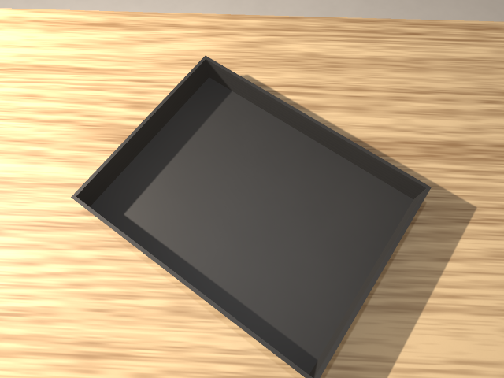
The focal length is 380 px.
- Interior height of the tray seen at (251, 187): 0.024 metres
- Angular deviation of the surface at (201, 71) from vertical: 1 deg
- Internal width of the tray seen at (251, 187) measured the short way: 0.151 metres
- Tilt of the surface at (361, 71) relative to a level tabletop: 0 deg
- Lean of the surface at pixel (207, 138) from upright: 90 deg
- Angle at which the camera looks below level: 68 deg
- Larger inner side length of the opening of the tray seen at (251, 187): 0.202 metres
